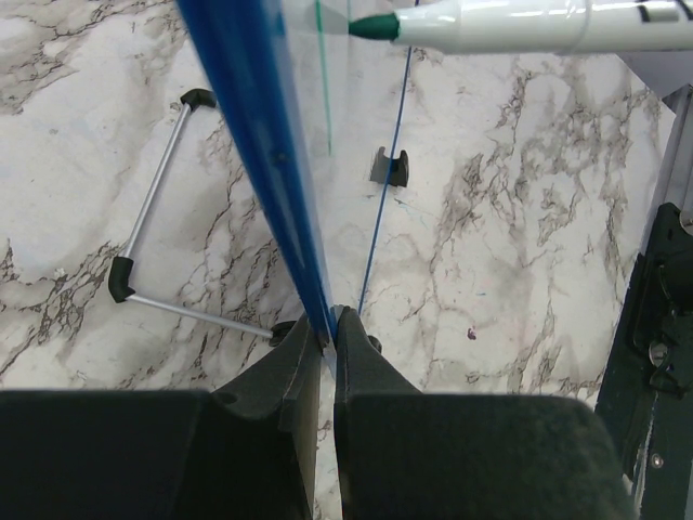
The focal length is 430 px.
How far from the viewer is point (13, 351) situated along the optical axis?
8.68 inches

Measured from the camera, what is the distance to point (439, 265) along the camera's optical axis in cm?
34.1

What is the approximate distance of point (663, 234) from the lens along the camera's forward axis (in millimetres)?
462

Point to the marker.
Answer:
(520, 26)

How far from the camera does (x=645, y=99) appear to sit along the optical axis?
533mm

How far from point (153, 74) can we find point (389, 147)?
0.18m

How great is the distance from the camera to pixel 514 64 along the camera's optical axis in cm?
44.6

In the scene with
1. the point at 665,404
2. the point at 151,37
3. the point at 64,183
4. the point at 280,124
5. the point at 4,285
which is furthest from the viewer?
the point at 665,404

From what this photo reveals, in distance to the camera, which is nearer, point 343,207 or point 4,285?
point 4,285

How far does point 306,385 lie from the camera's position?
0.280ft

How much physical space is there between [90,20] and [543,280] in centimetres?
40.4

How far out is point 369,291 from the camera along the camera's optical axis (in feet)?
1.02

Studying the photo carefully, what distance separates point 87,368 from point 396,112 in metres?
0.30

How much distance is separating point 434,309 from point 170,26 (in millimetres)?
285

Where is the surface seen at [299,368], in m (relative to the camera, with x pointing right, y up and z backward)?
(-0.011, -0.022, -0.091)

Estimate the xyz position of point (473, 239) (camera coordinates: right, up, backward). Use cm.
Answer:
(10.5, 2.2, -36.2)

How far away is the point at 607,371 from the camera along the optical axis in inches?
15.16

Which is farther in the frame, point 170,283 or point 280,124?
point 170,283
